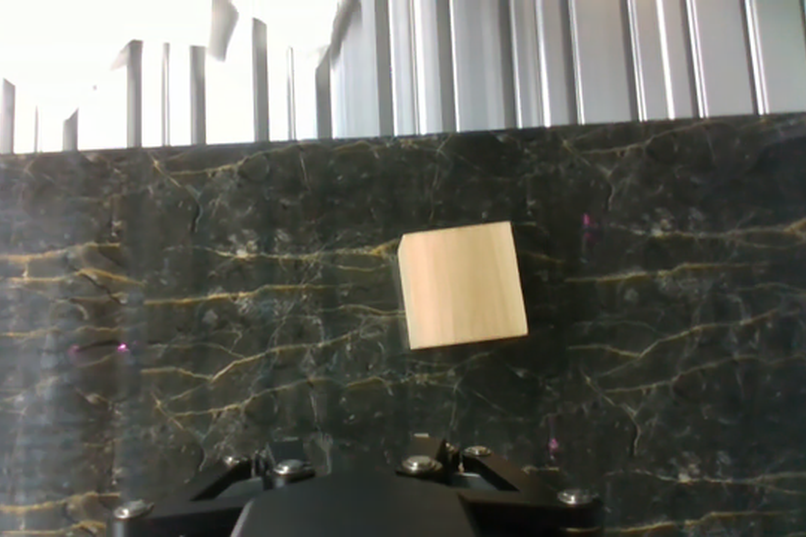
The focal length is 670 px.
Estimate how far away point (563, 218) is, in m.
0.419
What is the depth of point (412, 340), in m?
0.396
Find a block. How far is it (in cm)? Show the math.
Position in the image: (463, 303)
Edge pixels: (454, 229), (468, 342)
Size in pixels = √((468 - 454)² + (342 - 229)²) = 114 px
Actual size ≈ 6.0 cm
Distance = focal length × actual size / size in pixels = 670 × 6.0 / 114 = 35.3 cm
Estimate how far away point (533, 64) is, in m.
0.434
